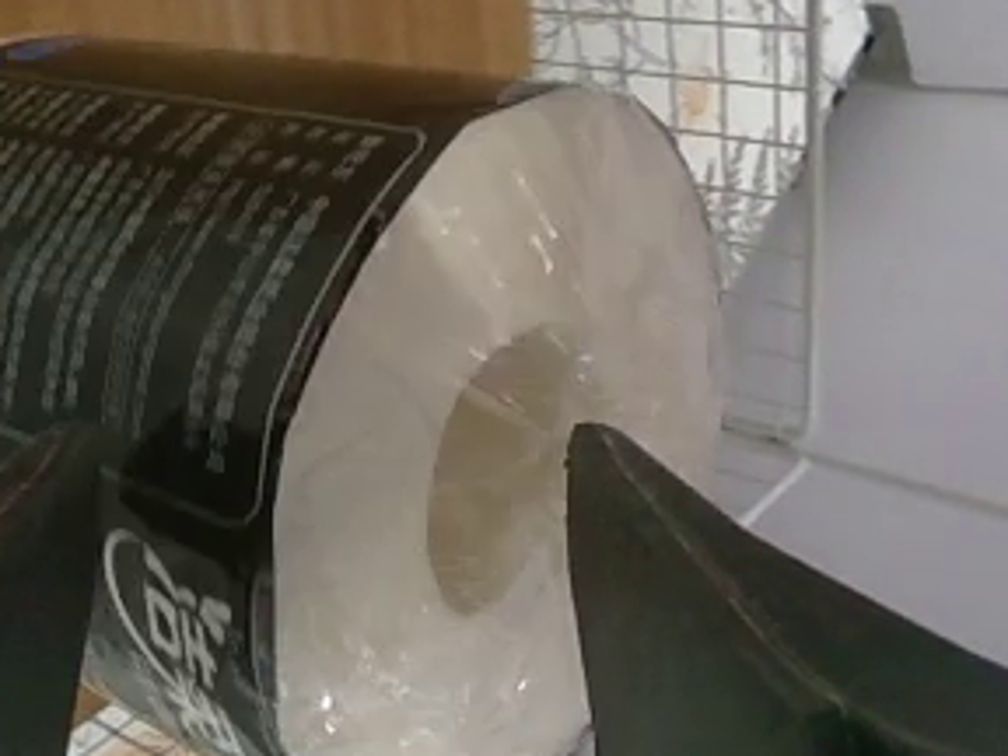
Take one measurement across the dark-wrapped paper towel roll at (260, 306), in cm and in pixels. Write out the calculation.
Physical span: about 8.3 cm
Opposite edges: (211, 754), (288, 61)
Apparent span = sqrt((288 - 211)^2 + (754 - 61)^2) = 697 px
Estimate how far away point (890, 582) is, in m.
0.42
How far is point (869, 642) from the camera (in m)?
0.09
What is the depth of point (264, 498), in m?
0.14
